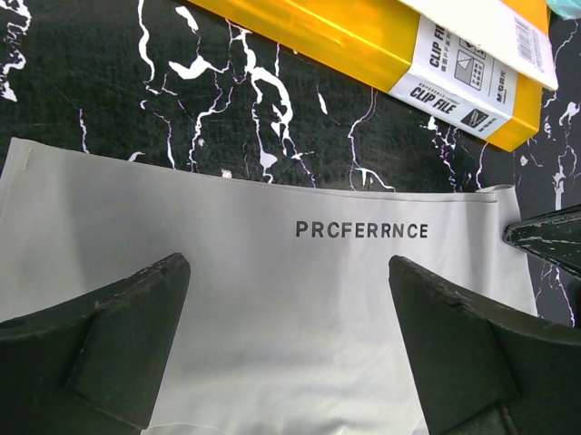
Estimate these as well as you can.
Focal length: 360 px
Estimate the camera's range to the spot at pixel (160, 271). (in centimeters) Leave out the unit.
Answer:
12.1
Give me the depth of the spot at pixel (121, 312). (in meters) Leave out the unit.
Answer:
0.093
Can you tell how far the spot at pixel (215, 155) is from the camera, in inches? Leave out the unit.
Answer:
6.1
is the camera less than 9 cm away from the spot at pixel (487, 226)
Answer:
no
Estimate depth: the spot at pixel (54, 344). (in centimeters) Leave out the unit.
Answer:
6.7
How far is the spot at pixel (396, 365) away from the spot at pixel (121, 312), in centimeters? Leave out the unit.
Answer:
15.7
